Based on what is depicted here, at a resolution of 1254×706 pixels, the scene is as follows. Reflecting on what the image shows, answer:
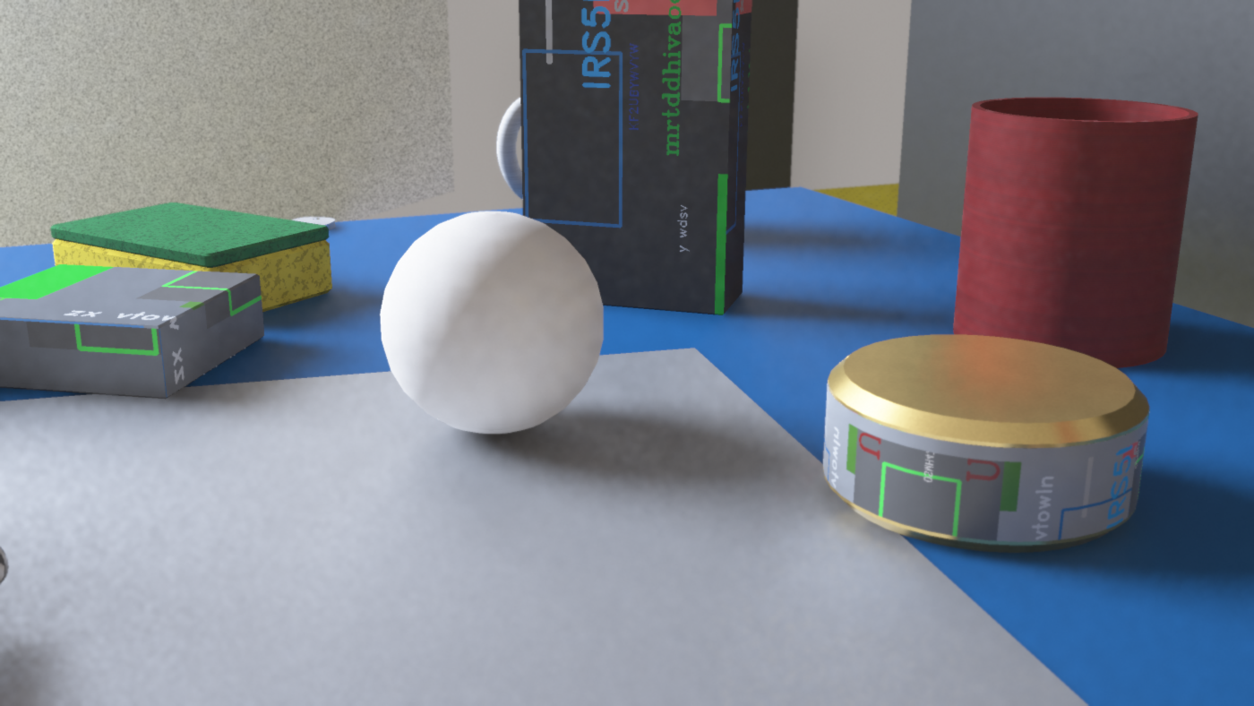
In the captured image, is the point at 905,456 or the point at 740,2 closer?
the point at 905,456

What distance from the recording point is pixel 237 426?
410mm

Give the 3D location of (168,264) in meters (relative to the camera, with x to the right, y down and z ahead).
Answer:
(-0.187, -0.036, 0.526)

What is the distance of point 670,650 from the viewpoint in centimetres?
28.0

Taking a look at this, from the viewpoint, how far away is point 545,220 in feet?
1.81

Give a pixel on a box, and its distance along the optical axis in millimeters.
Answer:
(124, 328), 429 millimeters

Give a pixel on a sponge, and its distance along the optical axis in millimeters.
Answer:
[205, 246], 524 millimeters

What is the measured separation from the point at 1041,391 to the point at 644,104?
23.9 cm

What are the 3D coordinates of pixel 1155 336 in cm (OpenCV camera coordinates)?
(19.6, -0.6, 47.9)

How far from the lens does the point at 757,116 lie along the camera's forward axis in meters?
2.12

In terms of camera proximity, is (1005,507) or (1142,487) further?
(1142,487)

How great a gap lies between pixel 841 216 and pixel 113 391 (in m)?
0.44

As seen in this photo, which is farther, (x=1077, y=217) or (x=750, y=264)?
(x=750, y=264)

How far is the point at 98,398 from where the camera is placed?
0.44 meters

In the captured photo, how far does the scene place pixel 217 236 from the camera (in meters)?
0.54

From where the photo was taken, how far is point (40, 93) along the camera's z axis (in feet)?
11.76

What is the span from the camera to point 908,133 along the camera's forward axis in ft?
2.84

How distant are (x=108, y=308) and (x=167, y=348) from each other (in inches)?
1.28

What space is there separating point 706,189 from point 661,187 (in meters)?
0.02
